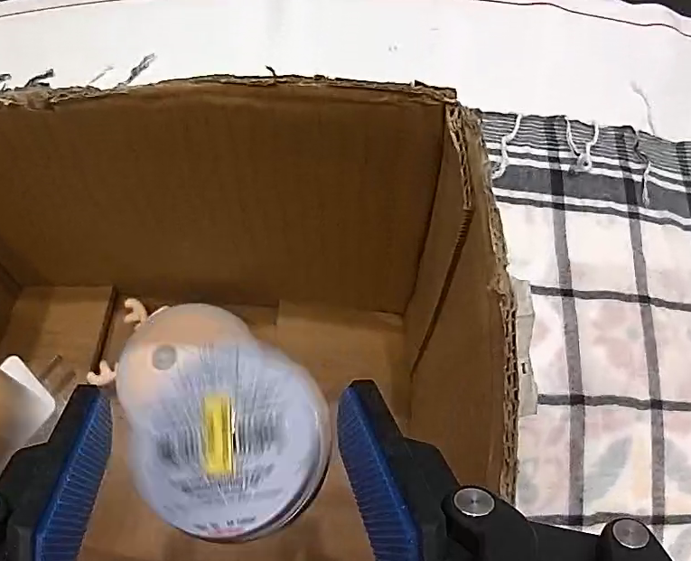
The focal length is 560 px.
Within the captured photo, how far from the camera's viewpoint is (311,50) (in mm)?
391

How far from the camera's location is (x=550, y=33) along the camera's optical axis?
405 mm

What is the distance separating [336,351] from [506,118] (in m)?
0.20

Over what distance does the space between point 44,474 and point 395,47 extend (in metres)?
0.39

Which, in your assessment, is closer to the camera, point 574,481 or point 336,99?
point 336,99

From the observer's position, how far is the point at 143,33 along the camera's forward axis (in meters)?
0.41

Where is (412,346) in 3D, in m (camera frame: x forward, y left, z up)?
(0.259, -0.032, -0.031)

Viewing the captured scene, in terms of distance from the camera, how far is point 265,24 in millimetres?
408

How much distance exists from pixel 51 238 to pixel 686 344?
346 millimetres

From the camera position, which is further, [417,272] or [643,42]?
[643,42]

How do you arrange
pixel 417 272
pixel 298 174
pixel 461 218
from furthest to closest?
1. pixel 417 272
2. pixel 298 174
3. pixel 461 218

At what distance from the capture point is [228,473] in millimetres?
100

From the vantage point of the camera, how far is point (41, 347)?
0.26 m

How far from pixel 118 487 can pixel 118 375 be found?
0.06 m

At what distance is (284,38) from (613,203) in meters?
0.27

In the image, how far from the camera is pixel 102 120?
16.9 centimetres

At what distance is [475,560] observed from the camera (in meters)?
0.07

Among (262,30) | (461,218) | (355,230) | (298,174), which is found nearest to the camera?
(461,218)

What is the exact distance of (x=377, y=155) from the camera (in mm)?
180

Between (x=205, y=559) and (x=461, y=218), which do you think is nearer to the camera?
(x=461, y=218)

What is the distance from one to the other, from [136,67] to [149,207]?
23.5 cm

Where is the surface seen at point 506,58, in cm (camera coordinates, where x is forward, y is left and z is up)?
(38.8, -12.8, 16.3)

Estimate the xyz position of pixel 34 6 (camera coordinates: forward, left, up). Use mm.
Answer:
(444, 299, 277)
